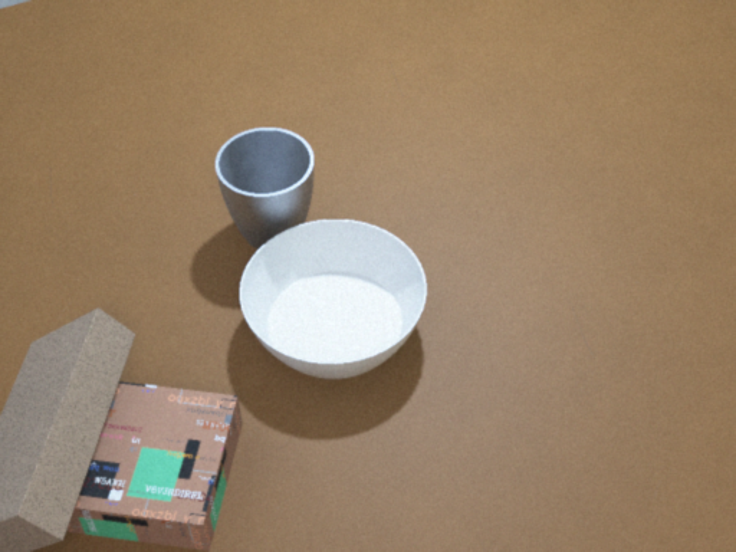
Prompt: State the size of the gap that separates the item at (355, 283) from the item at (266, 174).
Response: 0.8 cm

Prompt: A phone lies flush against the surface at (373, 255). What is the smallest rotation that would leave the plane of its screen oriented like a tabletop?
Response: 66°

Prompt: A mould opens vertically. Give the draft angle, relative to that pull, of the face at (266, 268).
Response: 20°

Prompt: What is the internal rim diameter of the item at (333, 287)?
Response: 13.0 cm

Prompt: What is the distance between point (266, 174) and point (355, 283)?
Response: 11.6 cm

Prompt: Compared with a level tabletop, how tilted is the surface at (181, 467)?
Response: 0°

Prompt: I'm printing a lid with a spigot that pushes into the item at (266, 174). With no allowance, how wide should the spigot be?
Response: 6.8 cm

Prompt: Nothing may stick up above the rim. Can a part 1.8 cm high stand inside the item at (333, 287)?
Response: yes

